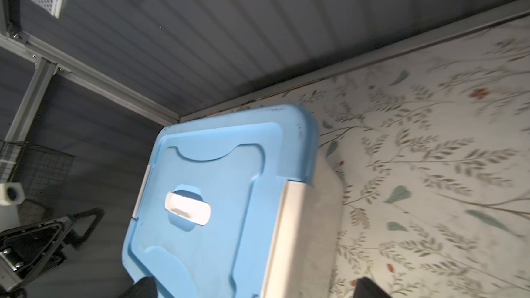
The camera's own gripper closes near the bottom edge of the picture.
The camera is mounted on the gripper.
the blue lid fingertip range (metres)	0.154
